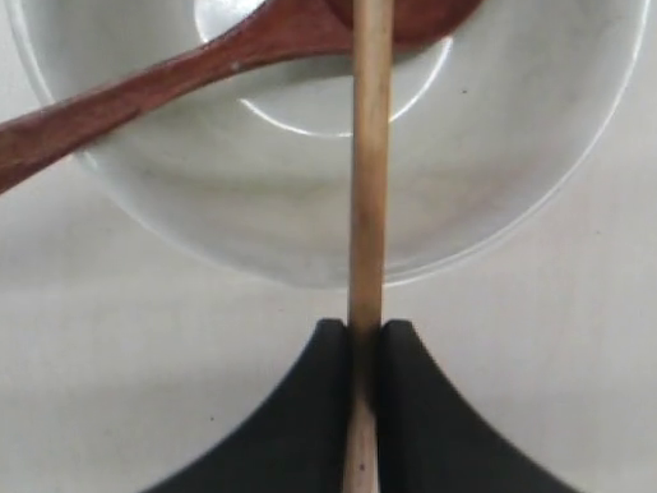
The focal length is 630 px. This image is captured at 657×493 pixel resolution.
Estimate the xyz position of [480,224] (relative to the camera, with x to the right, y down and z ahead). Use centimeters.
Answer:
(3.4, -0.5, 14.0)

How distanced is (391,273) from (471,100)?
6.2cm

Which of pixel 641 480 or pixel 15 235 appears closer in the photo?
pixel 15 235

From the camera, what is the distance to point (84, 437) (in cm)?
19.9

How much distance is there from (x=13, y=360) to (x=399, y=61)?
0.468 feet

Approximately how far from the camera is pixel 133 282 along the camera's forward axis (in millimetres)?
189

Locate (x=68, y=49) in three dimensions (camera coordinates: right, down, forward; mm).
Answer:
(-54, -41, 130)

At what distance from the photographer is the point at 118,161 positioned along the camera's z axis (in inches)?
5.23

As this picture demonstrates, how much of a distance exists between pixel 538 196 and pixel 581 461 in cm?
11.9

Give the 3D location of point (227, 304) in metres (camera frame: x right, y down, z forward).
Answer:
(-0.030, 0.017, 0.192)

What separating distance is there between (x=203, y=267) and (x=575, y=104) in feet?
0.37

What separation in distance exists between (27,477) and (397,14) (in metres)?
0.17

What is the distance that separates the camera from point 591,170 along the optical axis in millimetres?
191

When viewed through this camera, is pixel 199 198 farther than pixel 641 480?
No

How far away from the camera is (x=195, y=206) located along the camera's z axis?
0.14 m

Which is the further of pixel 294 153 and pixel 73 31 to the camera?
pixel 294 153

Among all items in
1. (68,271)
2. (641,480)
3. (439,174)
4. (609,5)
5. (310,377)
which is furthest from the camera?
(641,480)

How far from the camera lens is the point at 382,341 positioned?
107mm

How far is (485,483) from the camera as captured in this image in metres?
0.07

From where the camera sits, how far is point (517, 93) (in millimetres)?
155

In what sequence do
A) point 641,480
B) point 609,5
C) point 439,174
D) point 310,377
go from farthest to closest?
point 641,480 > point 439,174 > point 609,5 > point 310,377

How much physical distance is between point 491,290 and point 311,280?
80 millimetres

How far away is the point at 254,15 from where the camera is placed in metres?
0.14
